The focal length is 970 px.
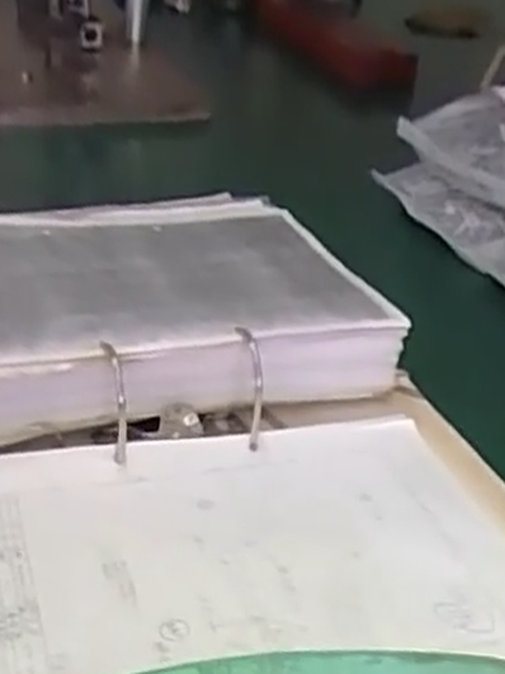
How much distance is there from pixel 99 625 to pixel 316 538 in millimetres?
129

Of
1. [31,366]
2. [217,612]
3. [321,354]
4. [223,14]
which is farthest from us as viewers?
[223,14]

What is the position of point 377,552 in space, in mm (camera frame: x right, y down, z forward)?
(66, 113, 500)

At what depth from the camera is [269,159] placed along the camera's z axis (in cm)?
99.4

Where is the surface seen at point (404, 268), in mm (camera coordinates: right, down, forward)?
(132, -58, 871)

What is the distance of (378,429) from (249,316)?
0.343ft

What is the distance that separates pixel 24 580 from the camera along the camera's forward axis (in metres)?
0.450

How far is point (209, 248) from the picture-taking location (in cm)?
66.6

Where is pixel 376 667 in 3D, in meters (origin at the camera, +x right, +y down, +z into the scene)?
(0.044, 0.117, 0.333)

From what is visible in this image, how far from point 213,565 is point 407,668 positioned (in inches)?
6.17

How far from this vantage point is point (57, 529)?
0.483m

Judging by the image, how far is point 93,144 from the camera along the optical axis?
107.3cm

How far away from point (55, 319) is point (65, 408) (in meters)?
0.053

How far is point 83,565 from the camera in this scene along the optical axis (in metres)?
0.463

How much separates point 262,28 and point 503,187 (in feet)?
2.045

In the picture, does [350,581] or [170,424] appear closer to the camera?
[350,581]

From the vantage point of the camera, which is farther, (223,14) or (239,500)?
(223,14)

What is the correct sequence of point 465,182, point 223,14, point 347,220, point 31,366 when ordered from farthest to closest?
point 223,14 > point 347,220 > point 465,182 > point 31,366

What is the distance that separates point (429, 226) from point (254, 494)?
40.2 cm

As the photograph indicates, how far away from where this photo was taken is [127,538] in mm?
483

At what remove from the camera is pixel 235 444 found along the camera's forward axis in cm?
55.9

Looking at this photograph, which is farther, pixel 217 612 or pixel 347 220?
pixel 347 220

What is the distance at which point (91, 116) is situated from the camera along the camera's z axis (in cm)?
100.9
